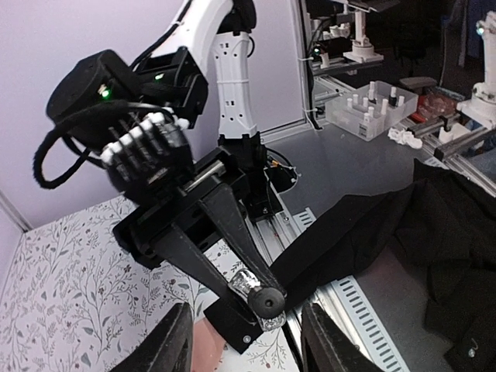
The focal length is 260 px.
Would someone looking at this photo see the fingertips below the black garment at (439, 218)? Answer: Yes.
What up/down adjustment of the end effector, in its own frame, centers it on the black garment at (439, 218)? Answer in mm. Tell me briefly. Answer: Move 97 mm down.
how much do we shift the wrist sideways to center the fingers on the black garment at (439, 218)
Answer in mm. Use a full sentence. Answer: Measured sideways from the fingers, the position of the black garment at (439, 218) is 284 mm to the right.
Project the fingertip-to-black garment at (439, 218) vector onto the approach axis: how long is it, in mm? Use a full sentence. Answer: The fingertips would draw level with the black garment at (439, 218) after a forward move of 199 mm.
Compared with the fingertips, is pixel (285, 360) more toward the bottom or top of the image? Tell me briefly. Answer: Pixel (285, 360) is closer to the bottom edge than the fingertips.
